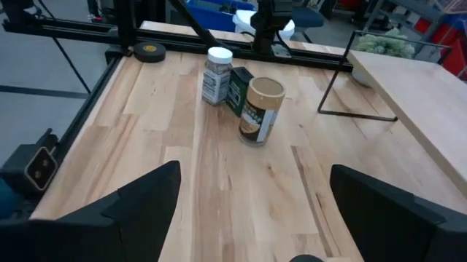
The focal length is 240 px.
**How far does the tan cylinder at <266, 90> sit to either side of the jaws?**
0.041 m right to line up with the tan cylinder at <266, 90>.

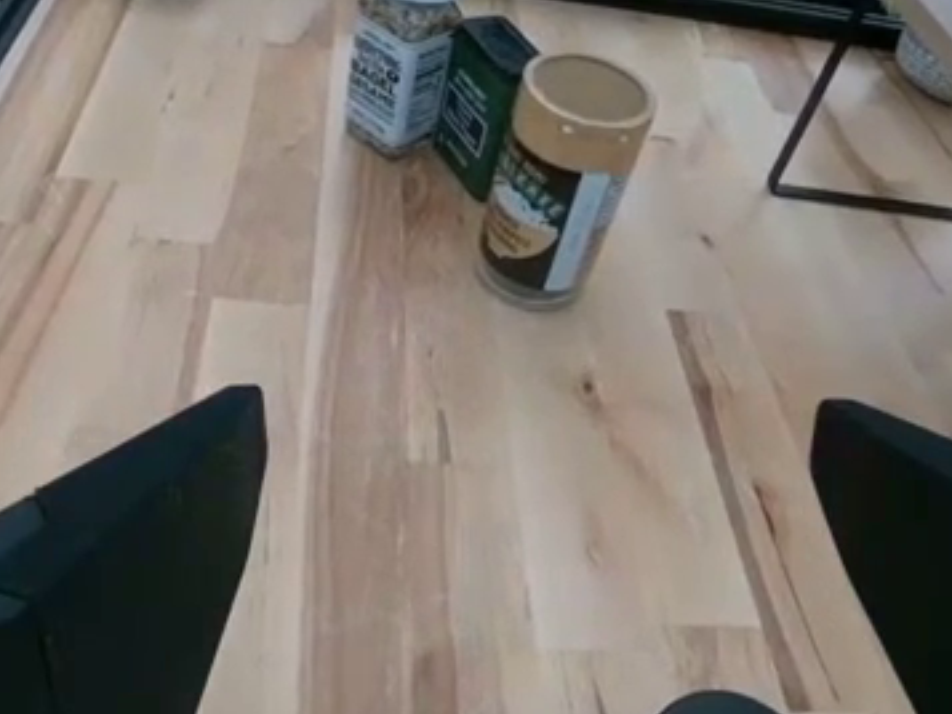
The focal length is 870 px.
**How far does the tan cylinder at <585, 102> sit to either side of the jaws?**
0.042 m right to line up with the tan cylinder at <585, 102>.

